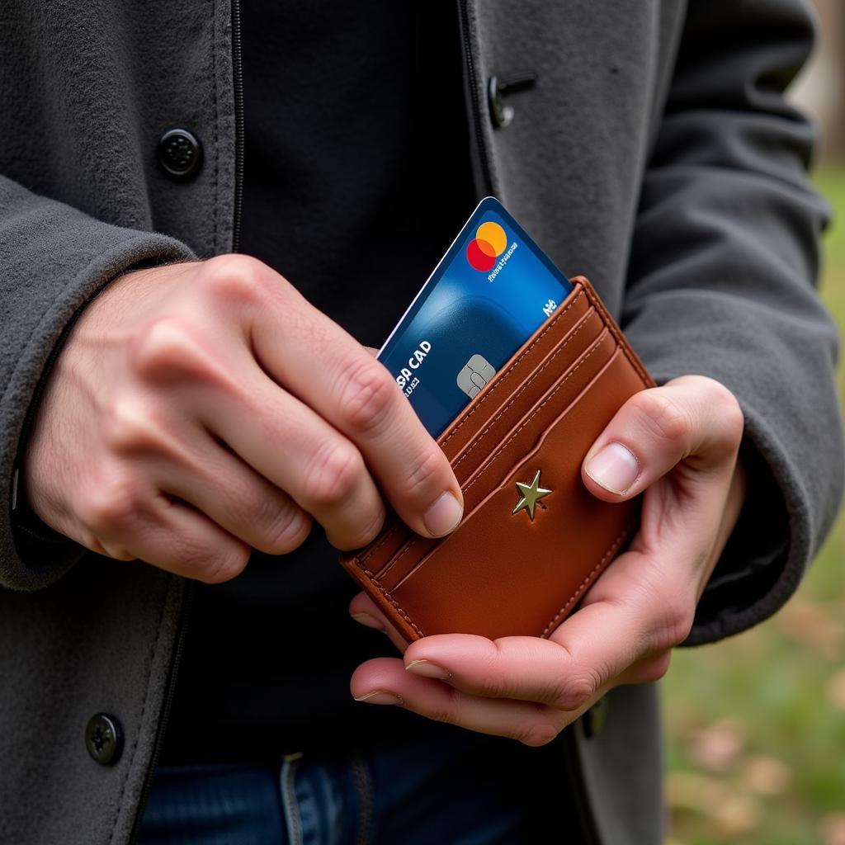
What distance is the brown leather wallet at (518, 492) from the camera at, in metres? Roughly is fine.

0.39

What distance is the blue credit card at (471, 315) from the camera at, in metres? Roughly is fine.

0.38

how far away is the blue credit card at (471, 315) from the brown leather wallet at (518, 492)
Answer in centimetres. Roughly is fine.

5

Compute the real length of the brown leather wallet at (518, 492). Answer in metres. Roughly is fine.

0.11

